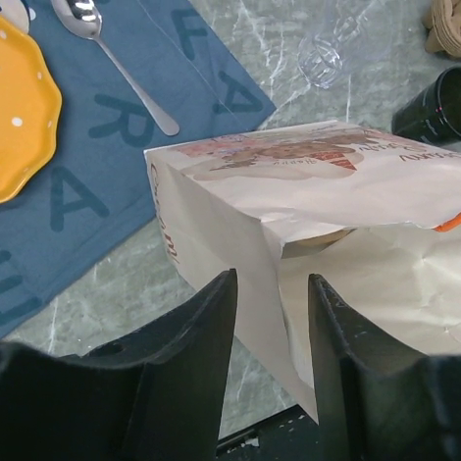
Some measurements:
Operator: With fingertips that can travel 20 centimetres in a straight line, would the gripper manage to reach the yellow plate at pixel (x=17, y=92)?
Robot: no
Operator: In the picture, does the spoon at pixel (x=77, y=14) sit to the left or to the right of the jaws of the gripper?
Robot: left
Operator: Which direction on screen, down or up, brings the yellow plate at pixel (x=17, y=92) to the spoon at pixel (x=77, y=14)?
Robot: up
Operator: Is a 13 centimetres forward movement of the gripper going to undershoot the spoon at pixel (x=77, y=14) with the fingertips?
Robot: yes
